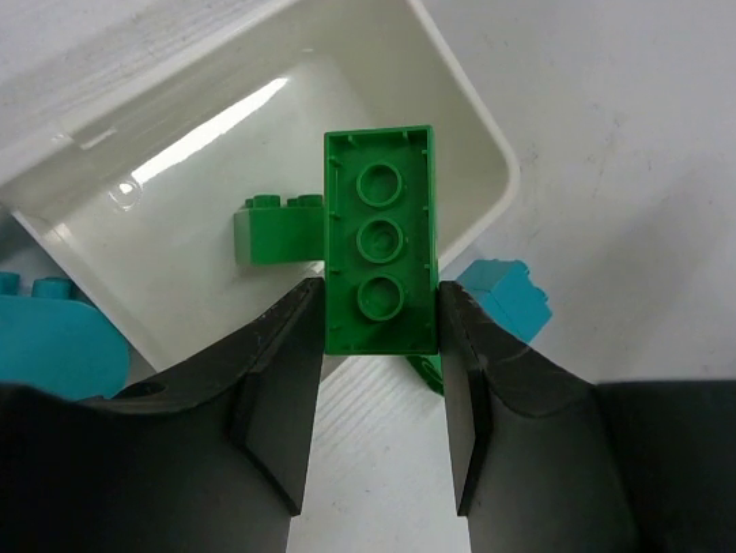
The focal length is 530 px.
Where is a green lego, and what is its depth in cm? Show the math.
Pixel: (378, 252)
Edge pixels: (381, 130), (381, 353)
Apparent span = 353 − 130 = 223 px
True span ≈ 6.3 cm
Depth = focal length × true span ÷ apparent span = 530 × 6.3 ÷ 223 = 15.0 cm
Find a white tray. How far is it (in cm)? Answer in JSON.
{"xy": [131, 206], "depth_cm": 18.8}
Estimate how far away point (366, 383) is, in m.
0.230
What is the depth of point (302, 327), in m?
0.112
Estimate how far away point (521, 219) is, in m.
0.268
